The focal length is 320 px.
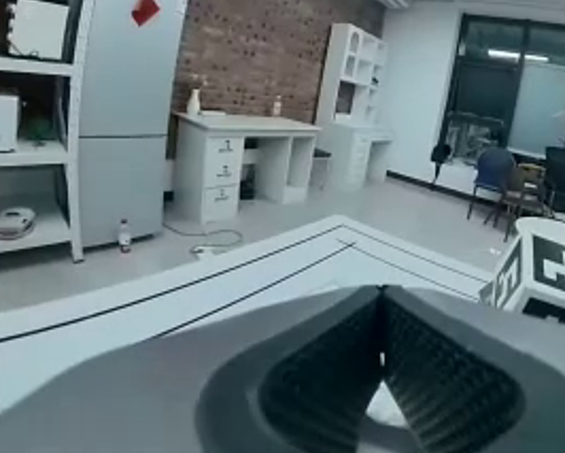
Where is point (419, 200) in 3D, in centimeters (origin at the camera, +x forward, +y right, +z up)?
(365.0, 163.0, 25.9)

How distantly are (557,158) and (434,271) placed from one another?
3.289 m

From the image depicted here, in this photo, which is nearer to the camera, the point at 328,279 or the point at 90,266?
the point at 328,279

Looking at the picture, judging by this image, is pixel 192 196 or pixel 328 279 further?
pixel 192 196

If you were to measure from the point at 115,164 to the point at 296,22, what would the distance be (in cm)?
230.8

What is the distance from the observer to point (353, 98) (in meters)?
3.842

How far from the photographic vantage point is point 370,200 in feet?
11.370

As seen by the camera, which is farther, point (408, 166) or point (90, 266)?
point (408, 166)

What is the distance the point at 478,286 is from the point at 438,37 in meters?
4.208

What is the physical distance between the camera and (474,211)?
11.176 feet

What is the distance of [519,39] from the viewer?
2.932 metres

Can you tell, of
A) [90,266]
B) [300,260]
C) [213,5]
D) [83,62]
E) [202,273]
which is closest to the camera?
[202,273]

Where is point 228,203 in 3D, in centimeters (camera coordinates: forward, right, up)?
(261.8, -42.8, 17.6)

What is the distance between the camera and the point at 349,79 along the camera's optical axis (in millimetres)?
3410

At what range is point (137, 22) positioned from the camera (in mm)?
1521

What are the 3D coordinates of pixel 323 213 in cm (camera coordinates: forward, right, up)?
(302.0, 37.8, 11.2)

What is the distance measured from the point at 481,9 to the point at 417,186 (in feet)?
8.775

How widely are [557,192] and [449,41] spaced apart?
2437mm

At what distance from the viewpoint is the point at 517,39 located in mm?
2952

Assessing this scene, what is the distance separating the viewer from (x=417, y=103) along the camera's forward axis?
388.6cm

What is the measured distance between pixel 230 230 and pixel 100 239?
35.11 inches

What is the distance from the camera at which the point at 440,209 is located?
11.265 feet

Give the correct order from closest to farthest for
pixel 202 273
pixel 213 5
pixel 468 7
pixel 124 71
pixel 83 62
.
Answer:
pixel 202 273
pixel 83 62
pixel 124 71
pixel 213 5
pixel 468 7
